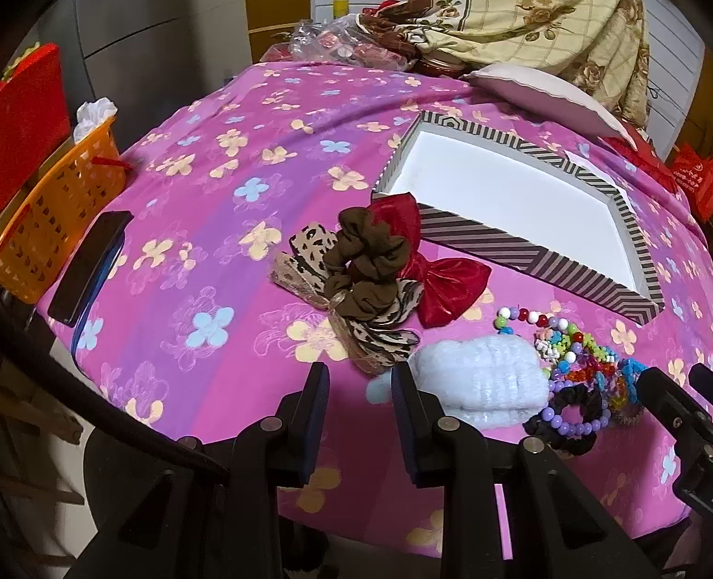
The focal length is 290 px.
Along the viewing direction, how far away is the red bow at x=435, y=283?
approximately 19.9 cm
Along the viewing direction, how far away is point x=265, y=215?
approximately 26.0 cm
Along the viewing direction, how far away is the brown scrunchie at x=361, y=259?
approximately 16.0 cm
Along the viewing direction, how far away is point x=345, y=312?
approximately 17.9 cm
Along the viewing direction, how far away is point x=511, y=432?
approximately 15.2 cm
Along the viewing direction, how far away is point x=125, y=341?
approximately 18.3 cm
